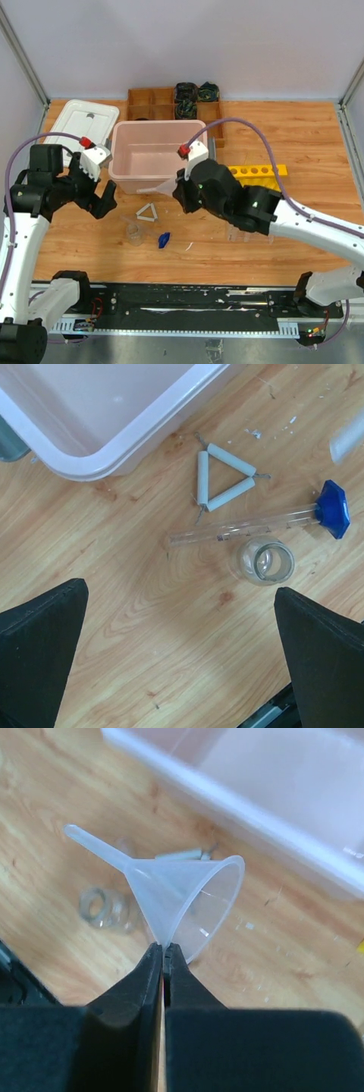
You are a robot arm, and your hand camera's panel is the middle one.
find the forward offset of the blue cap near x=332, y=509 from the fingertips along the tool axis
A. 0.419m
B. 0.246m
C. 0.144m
C.
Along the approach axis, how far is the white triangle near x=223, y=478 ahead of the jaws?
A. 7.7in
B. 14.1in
A.
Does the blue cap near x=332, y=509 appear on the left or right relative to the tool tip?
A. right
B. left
A.
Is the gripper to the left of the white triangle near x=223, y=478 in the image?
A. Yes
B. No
A.
